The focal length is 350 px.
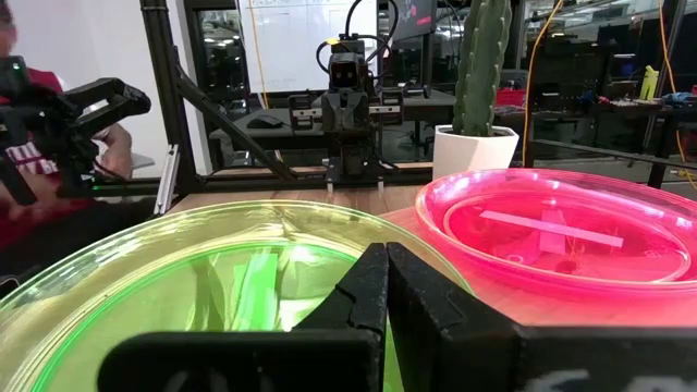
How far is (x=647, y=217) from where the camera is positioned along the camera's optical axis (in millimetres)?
205

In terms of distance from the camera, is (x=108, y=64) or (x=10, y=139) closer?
(x=10, y=139)

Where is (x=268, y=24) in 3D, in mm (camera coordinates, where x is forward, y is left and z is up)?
(3217, 804, 1570)

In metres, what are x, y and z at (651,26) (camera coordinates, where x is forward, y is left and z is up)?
(3.682, -3.089, 1.780)

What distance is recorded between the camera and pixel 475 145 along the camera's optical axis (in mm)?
546

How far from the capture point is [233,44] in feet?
11.55

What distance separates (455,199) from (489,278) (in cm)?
10.5

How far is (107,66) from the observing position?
3.16 meters

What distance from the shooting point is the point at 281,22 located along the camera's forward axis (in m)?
3.22

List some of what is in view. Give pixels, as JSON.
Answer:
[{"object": "pink plate", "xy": [545, 235]}, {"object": "green plate", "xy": [174, 284]}]

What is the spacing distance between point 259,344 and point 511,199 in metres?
0.25

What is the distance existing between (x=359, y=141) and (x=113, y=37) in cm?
344.7

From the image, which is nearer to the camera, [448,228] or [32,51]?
[448,228]

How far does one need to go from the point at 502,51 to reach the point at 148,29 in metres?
0.63

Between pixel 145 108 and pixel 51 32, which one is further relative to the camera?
pixel 51 32

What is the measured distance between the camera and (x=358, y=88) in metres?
0.58

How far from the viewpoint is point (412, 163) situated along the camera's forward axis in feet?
2.97

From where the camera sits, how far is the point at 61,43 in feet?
9.29
